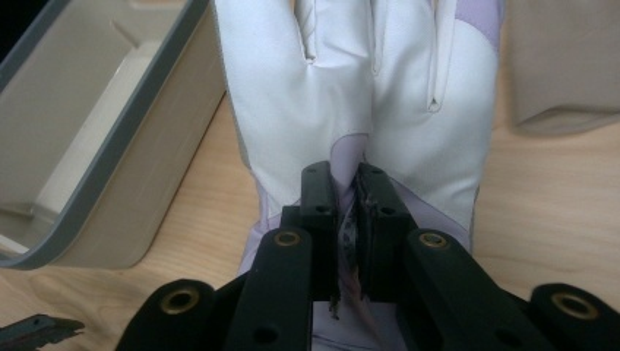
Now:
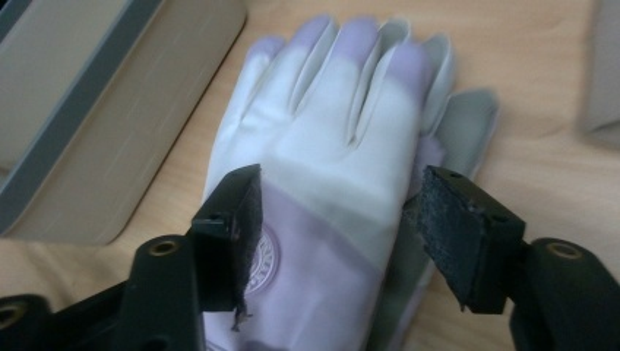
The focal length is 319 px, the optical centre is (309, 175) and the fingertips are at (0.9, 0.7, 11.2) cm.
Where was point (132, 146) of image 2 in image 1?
[158, 172]
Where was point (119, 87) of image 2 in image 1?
[151, 121]
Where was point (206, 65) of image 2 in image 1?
[213, 97]
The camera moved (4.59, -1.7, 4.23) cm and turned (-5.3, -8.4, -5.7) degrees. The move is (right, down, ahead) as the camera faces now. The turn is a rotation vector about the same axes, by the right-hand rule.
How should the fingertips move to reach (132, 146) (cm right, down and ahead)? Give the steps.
Same point in image 1: (158, 172)
Lens distortion: small
Without the rotation = (158, 172) rotated by (5.3, 8.4, 5.7) degrees = (213, 131)
Parallax in x = 213 − 132 = 81 px
Pixels from centre = 213 − 309 = -96 px
Depth = (focal length × move right − pixels from centre × move ahead) / parallax = (319 × 4.59 − (-96) × 4.23) / 81 = (1464.21 − (-406.08)) / 81 = 1870.29 / 81 = 23.1 cm
Right of the camera = (x − centre x) × depth / focal length = (132 − 309) × 23.1 / 319 = -12.8 cm
Down from the camera = (y − centre y) × depth / focal length = (146 − 175) × 23.1 / 319 = -2.1 cm
From the fingertips = (right, down, depth) − fingertips = (-12.8, -2.1, 23.1) − (0.9, 0.7, 11.2) = (-13.7, -2.8, 11.9) cm
Between the fingers? no
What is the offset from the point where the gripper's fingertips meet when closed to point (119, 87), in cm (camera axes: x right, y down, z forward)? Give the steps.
Same point in image 1: (151, 121)
Lens distortion: small
Without the rotation = (151, 121) rotated by (5.3, 8.4, 5.7) degrees = (210, 81)
Parallax in x = 210 − 119 = 91 px
Pixels from centre = 210 − 309 = -99 px
Depth = (focal length × move right − pixels from centre × move ahead) / parallax = (319 × 4.59 − (-99) × 4.23) / 91 = (1464.21 − (-418.77)) / 91 = 1882.98 / 91 = 20.7 cm
Right of the camera ≈ -12.5 cm
Down from the camera ≈ -5.8 cm
From the fingertips = (right, down, depth) − fingertips = (-12.5, -5.8, 20.7) − (0.9, 0.7, 11.2) = (-13.4, -6.5, 9.5) cm
Between the fingers? no
